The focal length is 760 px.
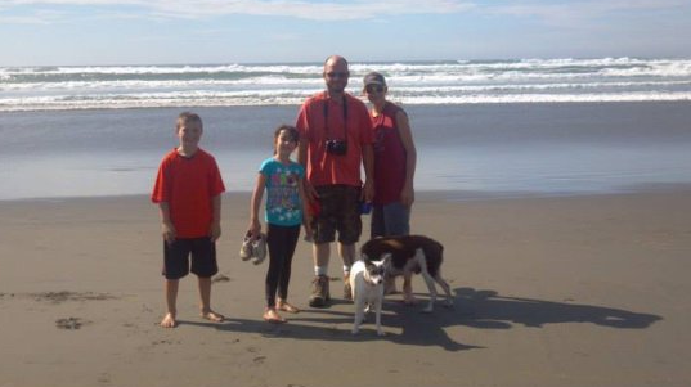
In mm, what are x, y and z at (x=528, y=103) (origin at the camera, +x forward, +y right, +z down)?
(23300, 5674, -2796)

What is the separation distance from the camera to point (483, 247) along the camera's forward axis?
7097mm

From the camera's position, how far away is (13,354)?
4551mm

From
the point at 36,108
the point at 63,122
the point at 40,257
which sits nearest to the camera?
the point at 40,257

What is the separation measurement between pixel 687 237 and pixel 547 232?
1.32 metres

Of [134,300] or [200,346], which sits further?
[134,300]

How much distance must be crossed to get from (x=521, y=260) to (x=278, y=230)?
7.99 ft

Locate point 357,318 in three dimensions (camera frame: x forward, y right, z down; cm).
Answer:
(485, 7, 79)

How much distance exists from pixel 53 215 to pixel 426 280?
5.32 meters

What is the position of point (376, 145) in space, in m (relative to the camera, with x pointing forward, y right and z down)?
(5.57, 0.23, -0.35)

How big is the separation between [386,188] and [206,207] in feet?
4.37

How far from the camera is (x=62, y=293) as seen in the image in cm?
579

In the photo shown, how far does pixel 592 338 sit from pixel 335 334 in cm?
160

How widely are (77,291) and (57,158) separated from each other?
8.64 meters

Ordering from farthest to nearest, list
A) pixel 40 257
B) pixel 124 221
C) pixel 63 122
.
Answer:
pixel 63 122 > pixel 124 221 > pixel 40 257

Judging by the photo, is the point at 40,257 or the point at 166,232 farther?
the point at 40,257

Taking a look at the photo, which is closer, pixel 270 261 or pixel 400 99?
pixel 270 261

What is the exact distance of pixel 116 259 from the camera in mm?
6821

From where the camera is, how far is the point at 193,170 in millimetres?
5055

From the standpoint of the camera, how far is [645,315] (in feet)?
16.5

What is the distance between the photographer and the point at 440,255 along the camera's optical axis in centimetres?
540

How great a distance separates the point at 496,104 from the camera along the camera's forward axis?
76.1ft

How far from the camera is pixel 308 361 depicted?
14.4ft
